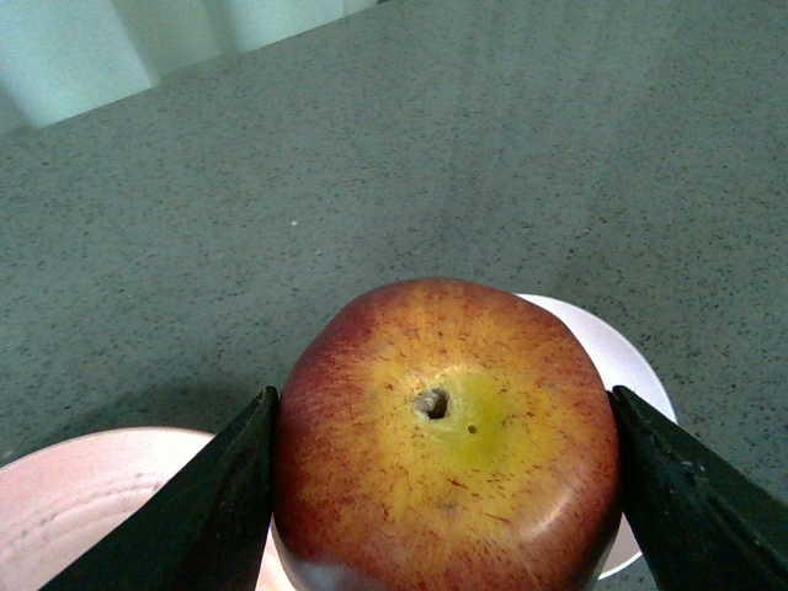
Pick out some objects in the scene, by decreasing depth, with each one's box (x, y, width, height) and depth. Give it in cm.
pink plate: [520, 294, 156, 285], 22.4 cm
white plate: [0, 296, 676, 295], 21.3 cm

